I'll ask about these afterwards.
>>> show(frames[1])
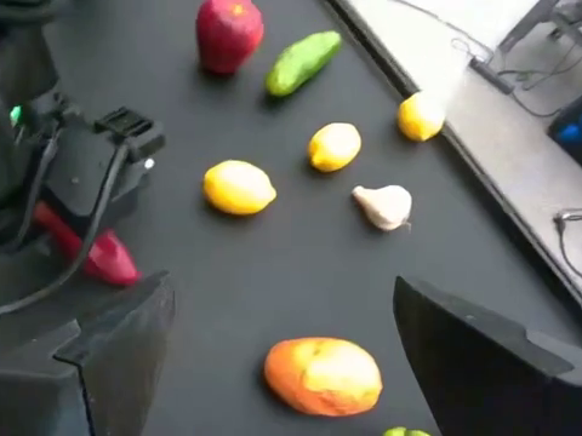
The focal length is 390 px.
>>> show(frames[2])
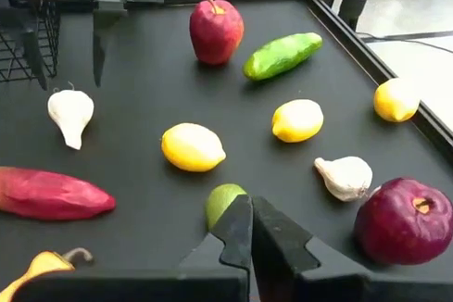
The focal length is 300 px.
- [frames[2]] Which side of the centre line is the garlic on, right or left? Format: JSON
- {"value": "right"}
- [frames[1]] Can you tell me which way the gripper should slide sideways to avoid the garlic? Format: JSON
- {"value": "left"}
